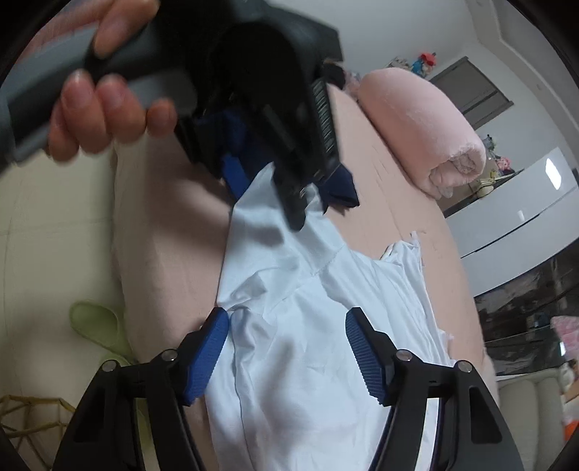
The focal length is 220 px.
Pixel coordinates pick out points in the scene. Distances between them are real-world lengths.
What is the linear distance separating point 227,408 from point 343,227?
0.736ft

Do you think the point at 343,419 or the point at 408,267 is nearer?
the point at 343,419

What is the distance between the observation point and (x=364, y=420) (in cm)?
14.1

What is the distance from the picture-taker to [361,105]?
759 millimetres

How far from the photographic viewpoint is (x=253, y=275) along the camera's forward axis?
144mm

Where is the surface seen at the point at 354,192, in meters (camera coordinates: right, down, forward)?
(0.086, -0.078, 0.277)

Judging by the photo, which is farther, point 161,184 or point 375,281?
point 375,281

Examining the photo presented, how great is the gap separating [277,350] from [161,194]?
13.2 centimetres

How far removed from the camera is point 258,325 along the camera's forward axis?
126 mm

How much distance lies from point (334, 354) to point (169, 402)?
124 mm

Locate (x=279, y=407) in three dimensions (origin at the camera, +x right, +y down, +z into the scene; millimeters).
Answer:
(-5, 91, 109)

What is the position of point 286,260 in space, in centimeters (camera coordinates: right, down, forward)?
(-0.2, 0.6, 16.3)

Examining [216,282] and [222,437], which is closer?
[222,437]

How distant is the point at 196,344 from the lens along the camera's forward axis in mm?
79

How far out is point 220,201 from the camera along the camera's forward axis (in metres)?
0.17

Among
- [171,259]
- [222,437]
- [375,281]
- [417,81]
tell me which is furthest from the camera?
[417,81]

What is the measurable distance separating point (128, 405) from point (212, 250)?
111 millimetres

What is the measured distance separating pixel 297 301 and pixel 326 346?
0.127 feet

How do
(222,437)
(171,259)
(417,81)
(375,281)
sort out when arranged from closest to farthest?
(222,437) < (171,259) < (375,281) < (417,81)

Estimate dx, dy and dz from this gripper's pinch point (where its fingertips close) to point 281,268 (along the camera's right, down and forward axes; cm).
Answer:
(-0.6, -2.5, 2.9)

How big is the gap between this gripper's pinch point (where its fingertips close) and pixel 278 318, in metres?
0.01

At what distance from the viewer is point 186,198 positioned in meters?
0.15

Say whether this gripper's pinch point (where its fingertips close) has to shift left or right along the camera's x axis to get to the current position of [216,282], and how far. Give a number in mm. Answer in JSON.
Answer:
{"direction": "left", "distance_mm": 47}

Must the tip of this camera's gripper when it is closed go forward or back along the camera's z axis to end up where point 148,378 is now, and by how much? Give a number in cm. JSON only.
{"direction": "back", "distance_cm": 7.3}

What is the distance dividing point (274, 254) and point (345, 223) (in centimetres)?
13.9

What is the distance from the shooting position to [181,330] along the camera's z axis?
0.357 feet

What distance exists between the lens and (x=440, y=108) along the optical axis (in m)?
0.54
